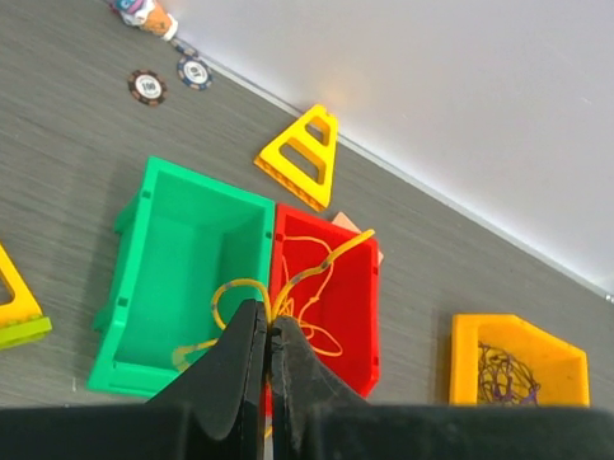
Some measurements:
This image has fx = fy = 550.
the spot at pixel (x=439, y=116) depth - 67 centimetres
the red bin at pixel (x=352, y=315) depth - 53 centimetres
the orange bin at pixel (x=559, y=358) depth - 69 centimetres
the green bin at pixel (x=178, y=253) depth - 51 centimetres
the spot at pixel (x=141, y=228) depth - 41 centimetres
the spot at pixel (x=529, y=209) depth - 80 centimetres
